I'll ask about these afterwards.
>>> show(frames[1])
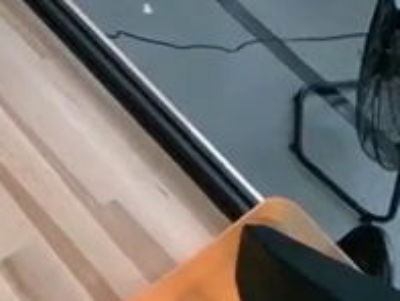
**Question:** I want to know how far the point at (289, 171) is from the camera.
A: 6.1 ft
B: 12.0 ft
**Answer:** A

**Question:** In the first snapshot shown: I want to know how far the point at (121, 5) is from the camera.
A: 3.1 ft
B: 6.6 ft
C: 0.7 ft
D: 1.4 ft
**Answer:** B

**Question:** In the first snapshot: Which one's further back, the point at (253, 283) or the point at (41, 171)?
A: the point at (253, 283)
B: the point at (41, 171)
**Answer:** B

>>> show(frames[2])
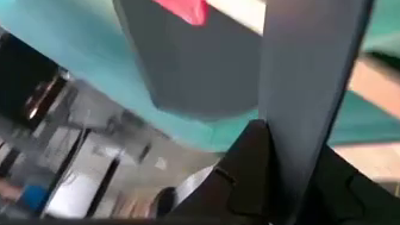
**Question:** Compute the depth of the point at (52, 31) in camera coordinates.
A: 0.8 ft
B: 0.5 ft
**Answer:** A

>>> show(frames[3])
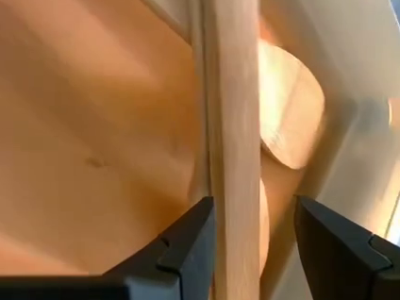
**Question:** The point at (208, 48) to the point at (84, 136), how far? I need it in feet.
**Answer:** 0.2 ft.

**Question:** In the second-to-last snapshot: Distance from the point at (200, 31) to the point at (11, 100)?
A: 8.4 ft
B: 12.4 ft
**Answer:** A

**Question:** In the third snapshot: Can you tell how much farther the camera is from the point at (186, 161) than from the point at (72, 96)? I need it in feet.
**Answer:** 0.1 ft.

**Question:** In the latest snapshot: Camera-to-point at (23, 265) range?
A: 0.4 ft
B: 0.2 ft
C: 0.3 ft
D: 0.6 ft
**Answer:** A

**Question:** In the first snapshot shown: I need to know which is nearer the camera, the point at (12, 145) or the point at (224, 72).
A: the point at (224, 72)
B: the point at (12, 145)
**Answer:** B

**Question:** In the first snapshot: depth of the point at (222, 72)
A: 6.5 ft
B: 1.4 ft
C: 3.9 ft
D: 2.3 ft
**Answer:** A

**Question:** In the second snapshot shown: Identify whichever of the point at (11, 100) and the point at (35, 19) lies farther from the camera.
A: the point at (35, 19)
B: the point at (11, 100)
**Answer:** B

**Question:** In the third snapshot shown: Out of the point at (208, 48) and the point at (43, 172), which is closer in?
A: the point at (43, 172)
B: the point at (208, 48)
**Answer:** B

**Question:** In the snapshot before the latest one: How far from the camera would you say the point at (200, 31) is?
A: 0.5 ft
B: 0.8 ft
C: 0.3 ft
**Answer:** B

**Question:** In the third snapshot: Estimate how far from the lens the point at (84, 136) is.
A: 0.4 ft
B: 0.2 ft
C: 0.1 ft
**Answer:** A

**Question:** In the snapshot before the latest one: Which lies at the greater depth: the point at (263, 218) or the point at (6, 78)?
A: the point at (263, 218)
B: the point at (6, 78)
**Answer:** B

